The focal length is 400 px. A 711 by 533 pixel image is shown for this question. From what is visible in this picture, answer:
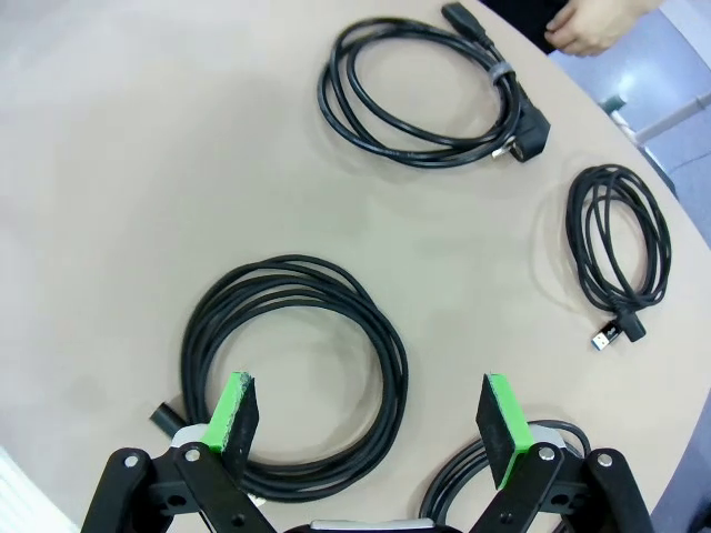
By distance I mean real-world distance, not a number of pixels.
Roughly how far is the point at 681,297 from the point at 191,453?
1.472 ft

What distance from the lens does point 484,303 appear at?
28.6 centimetres

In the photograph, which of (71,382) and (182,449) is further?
(71,382)

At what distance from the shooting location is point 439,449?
0.268 m

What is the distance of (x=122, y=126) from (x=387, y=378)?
0.270 m

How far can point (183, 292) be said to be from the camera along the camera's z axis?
0.254 meters

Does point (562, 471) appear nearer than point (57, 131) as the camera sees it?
Yes

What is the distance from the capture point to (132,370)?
9.52 inches

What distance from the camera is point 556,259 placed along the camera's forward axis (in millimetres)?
301

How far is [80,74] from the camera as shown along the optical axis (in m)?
0.256

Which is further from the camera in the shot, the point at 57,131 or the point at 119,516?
the point at 57,131

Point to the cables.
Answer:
(294, 277)

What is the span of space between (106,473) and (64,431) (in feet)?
0.711

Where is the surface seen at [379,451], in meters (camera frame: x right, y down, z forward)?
(0.014, 0.116, 0.249)

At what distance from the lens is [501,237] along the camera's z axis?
0.967 ft

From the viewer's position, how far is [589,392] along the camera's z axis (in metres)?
0.293

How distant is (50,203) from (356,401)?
27.5 cm

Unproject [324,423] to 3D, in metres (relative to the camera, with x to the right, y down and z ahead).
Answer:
(-0.022, 0.099, 0.258)
